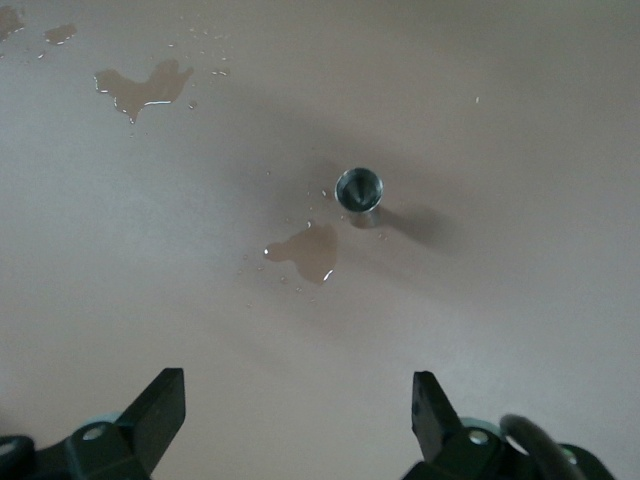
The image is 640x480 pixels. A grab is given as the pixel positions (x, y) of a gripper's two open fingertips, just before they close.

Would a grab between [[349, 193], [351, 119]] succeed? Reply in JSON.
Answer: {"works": false, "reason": "finger_hits_object"}

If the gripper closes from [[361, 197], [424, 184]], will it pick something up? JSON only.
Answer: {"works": false, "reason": "finger_hits_object"}

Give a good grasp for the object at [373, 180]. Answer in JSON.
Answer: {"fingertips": [[329, 204], [391, 190]]}

